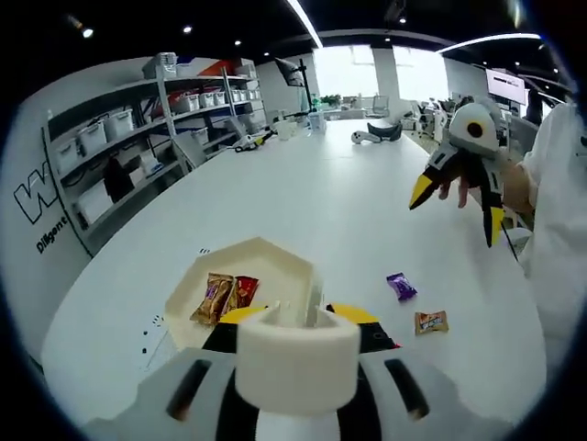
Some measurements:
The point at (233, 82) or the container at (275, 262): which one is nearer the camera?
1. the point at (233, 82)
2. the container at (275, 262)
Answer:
2
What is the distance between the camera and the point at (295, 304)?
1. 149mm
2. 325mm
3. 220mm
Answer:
3
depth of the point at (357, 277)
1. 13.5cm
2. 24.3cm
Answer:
2
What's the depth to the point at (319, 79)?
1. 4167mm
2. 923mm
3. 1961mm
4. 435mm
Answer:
1
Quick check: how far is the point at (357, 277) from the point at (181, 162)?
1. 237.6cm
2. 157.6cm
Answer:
1
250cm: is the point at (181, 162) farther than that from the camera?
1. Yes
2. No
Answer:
2
